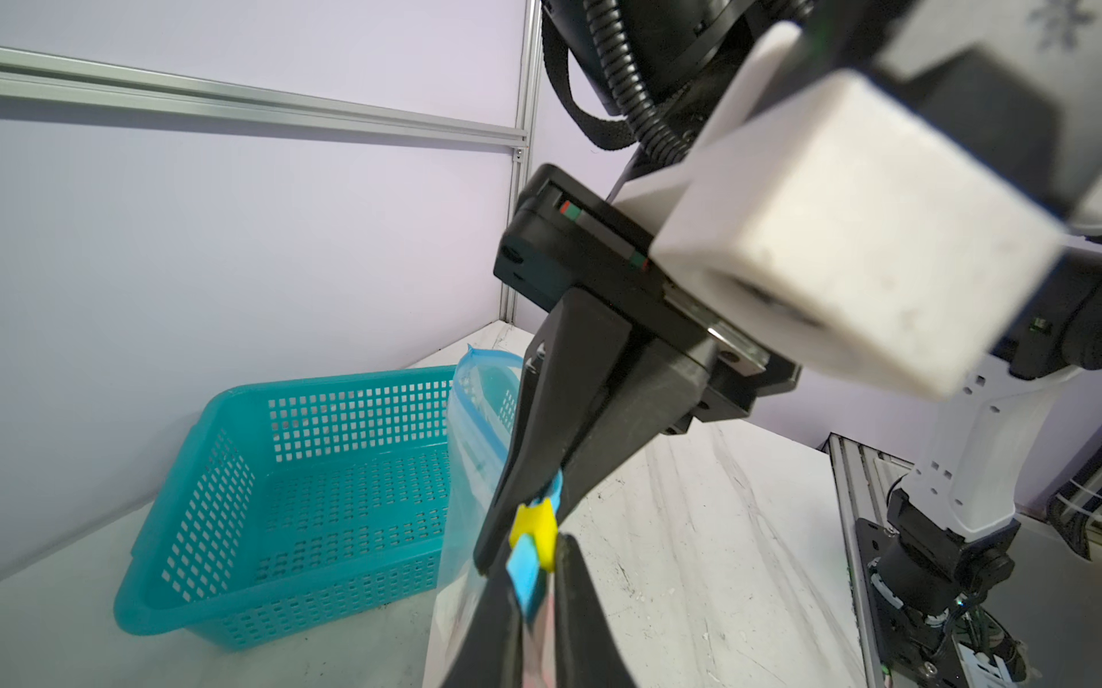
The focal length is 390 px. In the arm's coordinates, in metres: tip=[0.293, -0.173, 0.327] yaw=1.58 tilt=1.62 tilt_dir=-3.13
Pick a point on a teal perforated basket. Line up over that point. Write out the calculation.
Teal perforated basket: at (293, 531)
Going straight down, the gripper lands: below the image
Error right in the image: about -0.230 m
Error up in the image: about 0.241 m
Image right, in the arm's axes = (cos(yaw), sin(yaw)) = (cos(1.58), sin(1.58)) = (-0.009, 1.000)
Image up, in the arm's axes = (-sin(yaw), cos(yaw)) = (-1.000, -0.009)
Move = error right * image right + error up * image up = -0.230 * (-0.009, 1.000) + 0.241 * (-1.000, -0.009) = (-0.239, -0.232) m
Goal = tip + move = (0.293, -0.173) + (-0.239, -0.232) = (0.054, -0.405) m
Distance to move = sqrt((-0.239)^2 + (-0.232)^2) = 0.333 m
Lined up already (within 0.02 m)? 0.333 >= 0.02, so no
